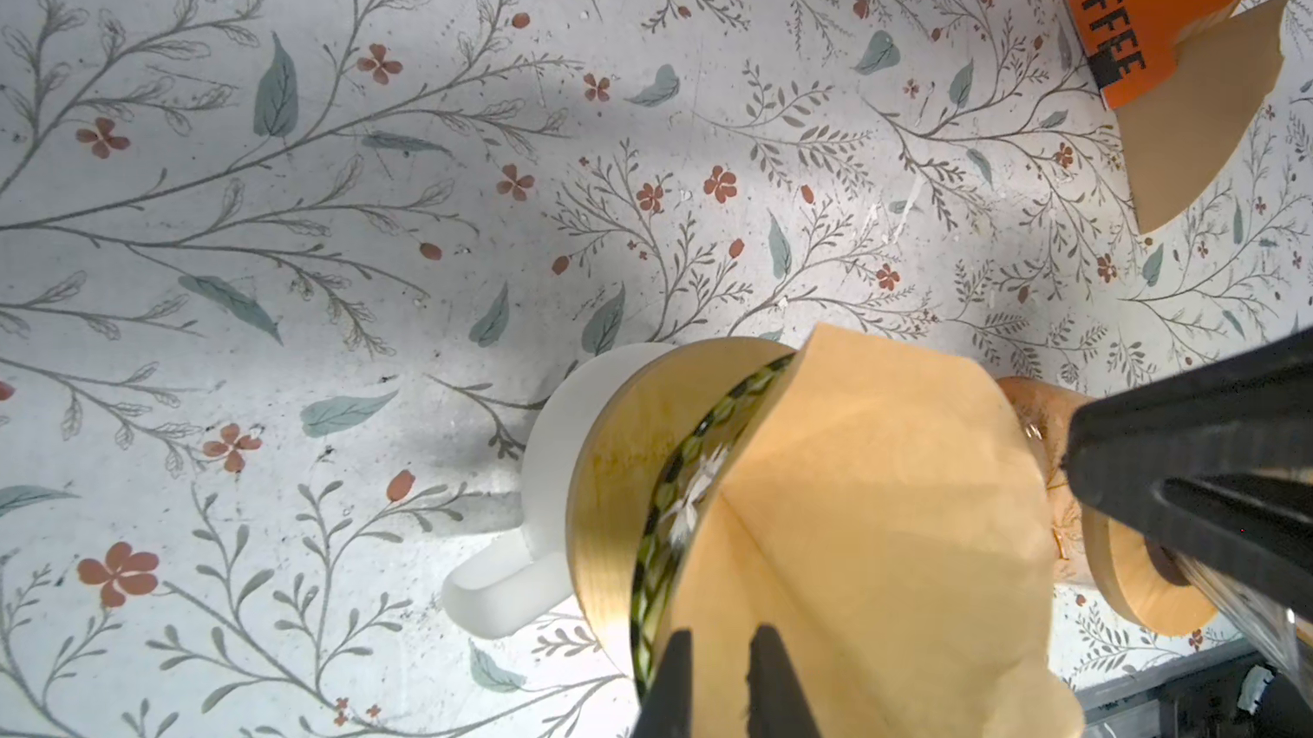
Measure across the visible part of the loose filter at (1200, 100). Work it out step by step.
Physical span ~ 5.6 cm
Edge pixels: (1173, 74), (1241, 140)
Span in the image = sqrt((1241 - 1173)**2 + (140 - 74)**2) = 95 px
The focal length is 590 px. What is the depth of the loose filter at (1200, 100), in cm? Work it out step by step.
Distance = focal length * physical span / span in the image = 590 * 5.6 / 95 = 34.8 cm
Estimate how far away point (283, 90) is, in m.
0.212
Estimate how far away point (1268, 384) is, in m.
0.098
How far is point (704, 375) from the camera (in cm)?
16.5
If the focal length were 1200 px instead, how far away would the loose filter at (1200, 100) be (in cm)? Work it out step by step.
Distance = focal length * physical span / span in the image = 1200 * 5.6 / 95 = 70.7 cm
